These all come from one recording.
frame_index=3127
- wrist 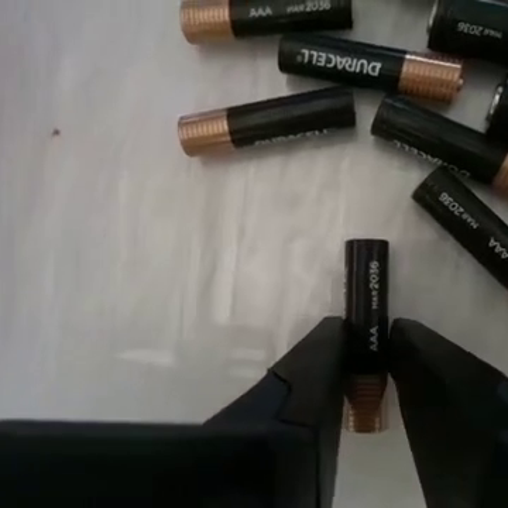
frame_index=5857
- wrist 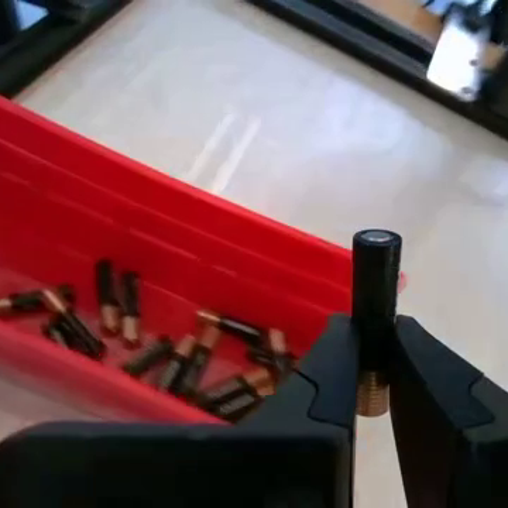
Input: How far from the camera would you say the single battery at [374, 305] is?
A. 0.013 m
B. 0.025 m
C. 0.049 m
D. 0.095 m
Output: D
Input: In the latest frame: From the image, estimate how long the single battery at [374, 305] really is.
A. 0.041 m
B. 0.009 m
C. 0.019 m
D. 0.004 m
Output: A
